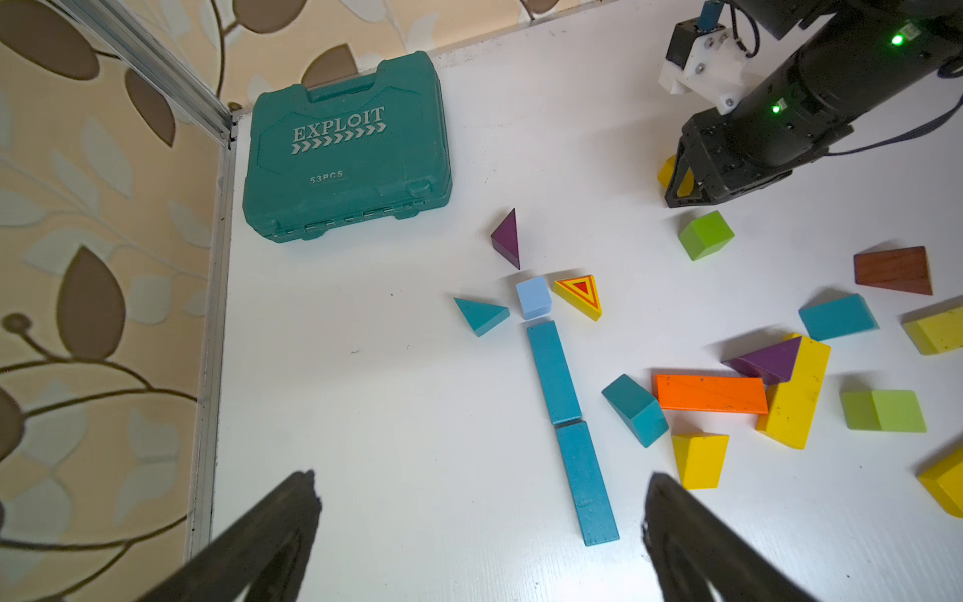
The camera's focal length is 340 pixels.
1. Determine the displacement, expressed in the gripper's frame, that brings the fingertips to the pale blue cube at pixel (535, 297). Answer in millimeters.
The TCP reaches the pale blue cube at pixel (535, 297) after a tool-frame translation of 54 millimeters to the right, 59 millimeters down and 235 millimeters forward.
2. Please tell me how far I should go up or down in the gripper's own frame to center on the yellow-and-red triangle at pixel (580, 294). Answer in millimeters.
In the gripper's own frame, the vertical correction needed to align with the yellow-and-red triangle at pixel (580, 294) is 56 millimeters down.
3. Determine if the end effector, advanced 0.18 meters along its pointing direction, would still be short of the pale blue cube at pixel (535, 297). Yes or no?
Yes.
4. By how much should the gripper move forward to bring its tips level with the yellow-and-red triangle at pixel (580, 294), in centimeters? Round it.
Approx. 23 centimeters.
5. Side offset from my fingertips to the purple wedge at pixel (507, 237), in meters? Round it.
I'd say 0.03 meters to the right.
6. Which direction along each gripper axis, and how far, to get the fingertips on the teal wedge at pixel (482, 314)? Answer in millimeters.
The fingertips will meet the teal wedge at pixel (482, 314) after a gripper-frame move of 2 millimeters to the right, 76 millimeters down and 232 millimeters forward.
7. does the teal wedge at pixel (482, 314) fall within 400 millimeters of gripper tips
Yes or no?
Yes.
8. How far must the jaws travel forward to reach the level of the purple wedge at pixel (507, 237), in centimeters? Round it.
28 centimeters forward.
